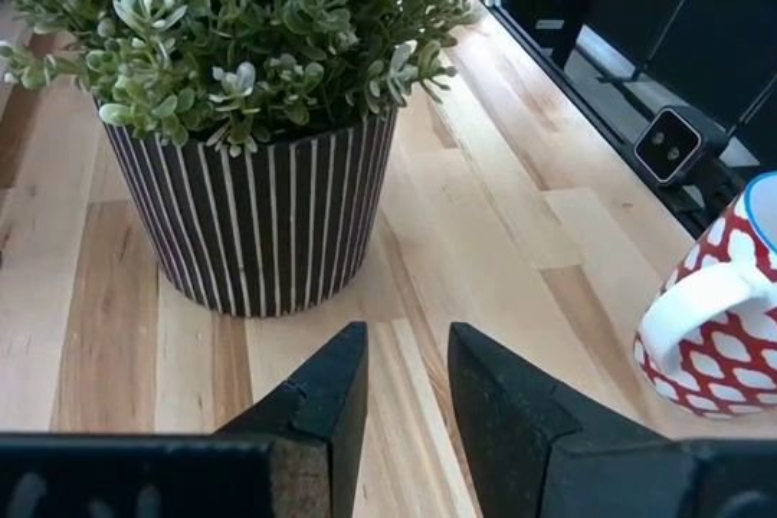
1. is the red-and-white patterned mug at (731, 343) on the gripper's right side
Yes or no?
Yes
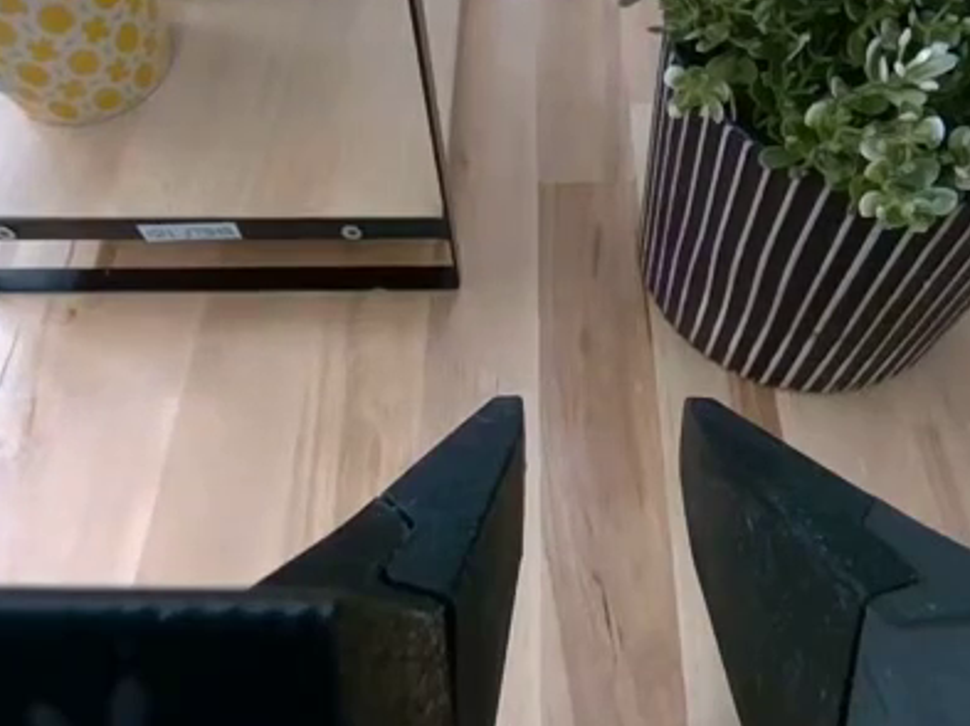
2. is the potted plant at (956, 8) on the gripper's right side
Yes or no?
Yes
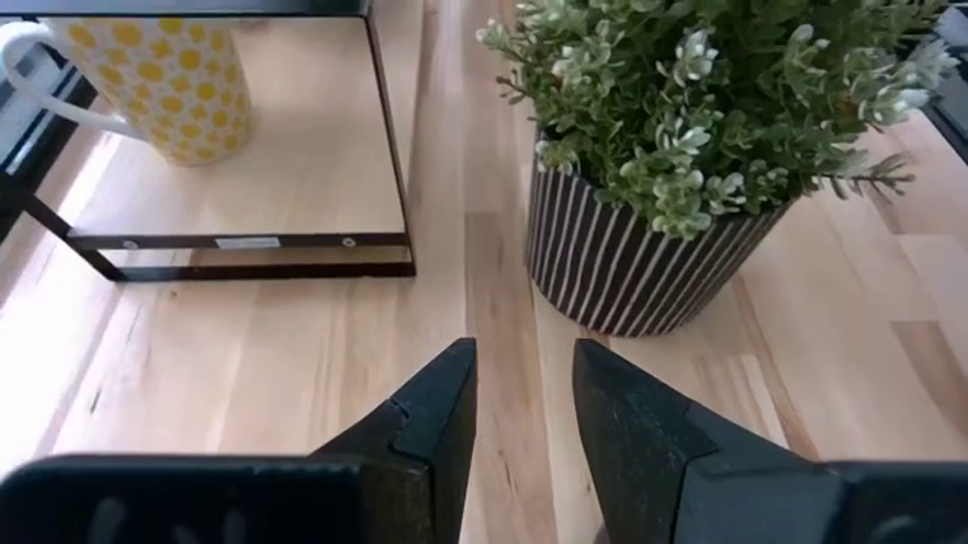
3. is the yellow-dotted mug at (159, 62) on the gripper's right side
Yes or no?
No
